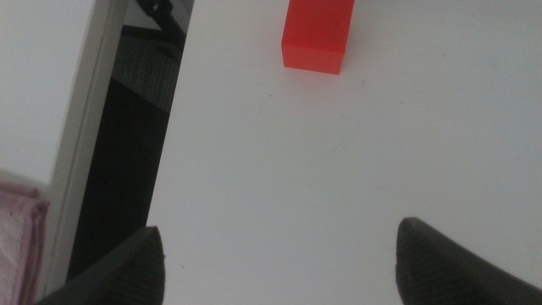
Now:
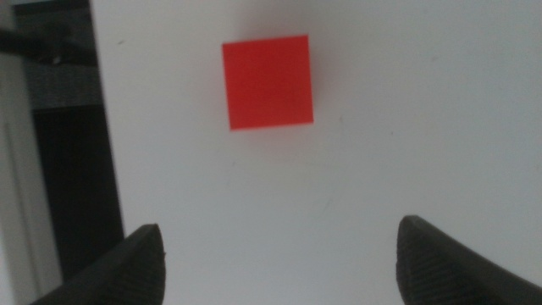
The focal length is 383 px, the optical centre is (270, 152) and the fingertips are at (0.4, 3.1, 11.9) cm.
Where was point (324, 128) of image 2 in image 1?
[348, 85]
